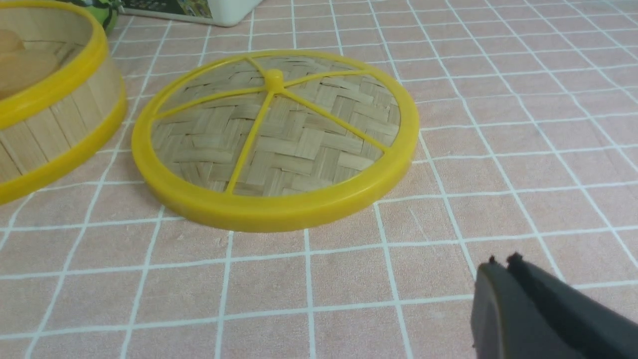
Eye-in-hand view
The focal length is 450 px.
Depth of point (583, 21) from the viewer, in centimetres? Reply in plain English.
The camera sees point (583, 21) at a depth of 51.6 cm.
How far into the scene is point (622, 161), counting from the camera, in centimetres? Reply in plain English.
Point (622, 161) has a depth from the camera of 33.4 cm.
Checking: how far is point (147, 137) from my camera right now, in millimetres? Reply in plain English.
In camera coordinates, point (147, 137) has a depth of 339 mm.
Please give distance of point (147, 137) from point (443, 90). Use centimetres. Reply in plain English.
The segment joining point (147, 137) and point (443, 90) has a length of 25.6 cm.
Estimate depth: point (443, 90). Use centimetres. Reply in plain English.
Point (443, 90) appears at a camera distance of 41.3 cm.
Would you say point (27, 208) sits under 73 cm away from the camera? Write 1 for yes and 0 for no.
1
